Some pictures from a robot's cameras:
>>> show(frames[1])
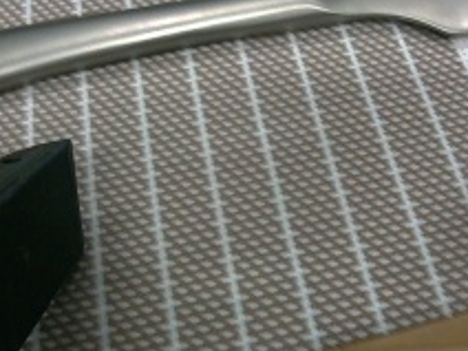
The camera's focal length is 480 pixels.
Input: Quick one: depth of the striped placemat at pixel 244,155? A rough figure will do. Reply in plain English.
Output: Roughly 4in from the viewpoint.
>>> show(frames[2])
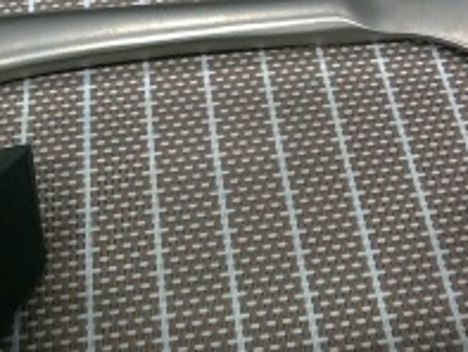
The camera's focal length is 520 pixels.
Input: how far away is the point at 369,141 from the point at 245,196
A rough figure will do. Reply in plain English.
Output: It's about 1in.
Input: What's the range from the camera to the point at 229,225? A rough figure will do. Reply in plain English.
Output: About 4in from the camera.
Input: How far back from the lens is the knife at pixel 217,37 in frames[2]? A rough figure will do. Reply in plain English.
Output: Roughly 4in.
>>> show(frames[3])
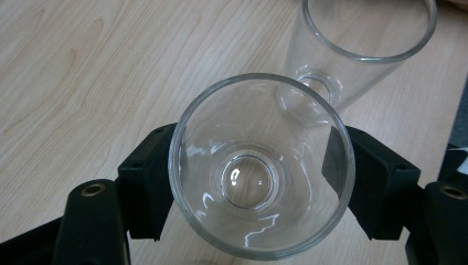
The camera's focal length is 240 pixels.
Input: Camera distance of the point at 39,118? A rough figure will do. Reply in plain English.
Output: It's 9in away.
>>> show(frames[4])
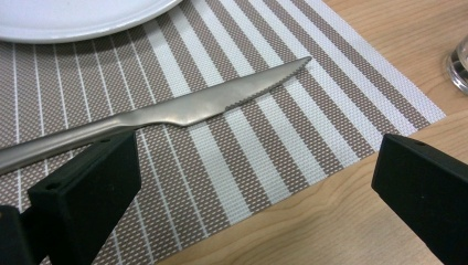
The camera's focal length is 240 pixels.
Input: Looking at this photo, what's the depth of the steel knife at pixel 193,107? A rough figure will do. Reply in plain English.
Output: Somewhere near 6in.
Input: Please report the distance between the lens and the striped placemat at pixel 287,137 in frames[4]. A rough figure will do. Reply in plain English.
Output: Somewhere near 5in.
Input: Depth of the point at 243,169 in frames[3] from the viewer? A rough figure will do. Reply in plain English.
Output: That's 7in.
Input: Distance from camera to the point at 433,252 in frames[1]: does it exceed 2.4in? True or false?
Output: true
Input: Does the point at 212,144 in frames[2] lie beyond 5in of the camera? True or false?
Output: false
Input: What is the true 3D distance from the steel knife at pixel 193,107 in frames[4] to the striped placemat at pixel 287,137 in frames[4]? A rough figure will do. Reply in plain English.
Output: Close to 2in.
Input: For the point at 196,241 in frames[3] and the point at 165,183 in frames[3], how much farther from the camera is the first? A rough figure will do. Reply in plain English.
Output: Depth difference is 4in.
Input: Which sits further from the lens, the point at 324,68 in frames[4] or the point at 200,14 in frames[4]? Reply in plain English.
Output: The point at 200,14 in frames[4], it's more distant.
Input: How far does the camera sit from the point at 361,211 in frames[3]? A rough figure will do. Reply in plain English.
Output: Somewhere near 3in.
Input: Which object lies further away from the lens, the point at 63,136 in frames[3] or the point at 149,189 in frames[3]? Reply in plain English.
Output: My answer is the point at 63,136 in frames[3].
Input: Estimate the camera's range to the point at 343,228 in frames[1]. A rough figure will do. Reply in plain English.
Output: Roughly 4in from the viewpoint.
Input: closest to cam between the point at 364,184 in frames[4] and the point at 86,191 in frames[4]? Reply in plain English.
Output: The point at 86,191 in frames[4], it seems.
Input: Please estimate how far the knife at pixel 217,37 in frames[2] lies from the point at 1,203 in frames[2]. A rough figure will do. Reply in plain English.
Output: I'd say 2in.
